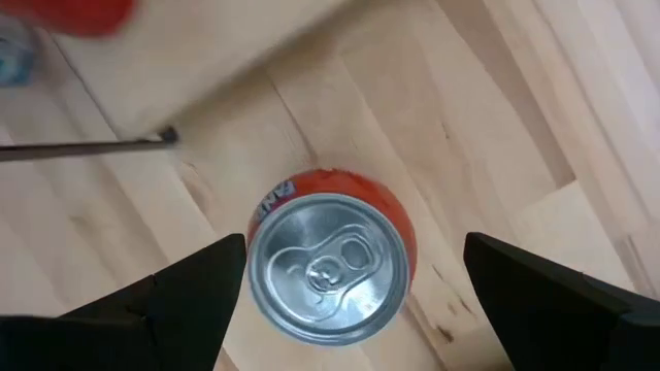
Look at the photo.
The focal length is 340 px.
* **TCP correction for the can at pixel (333, 258) (m; positive means left and down):** [+0.008, +0.003]
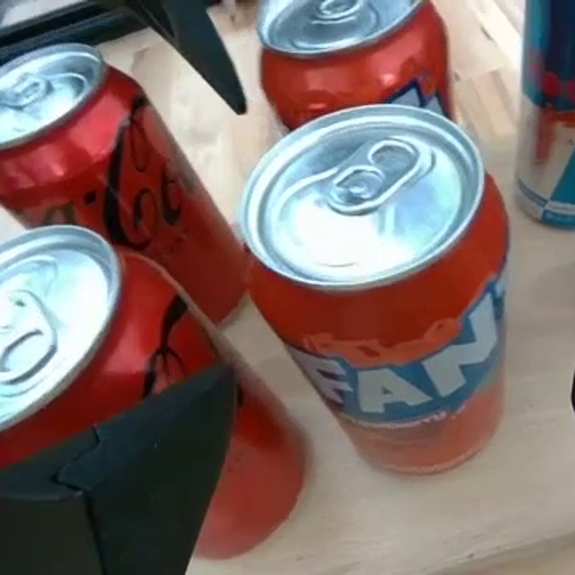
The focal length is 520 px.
* **TCP correction for the orange can at pixel (353, 50) (m; positive means left and down):** [+0.013, -0.069]
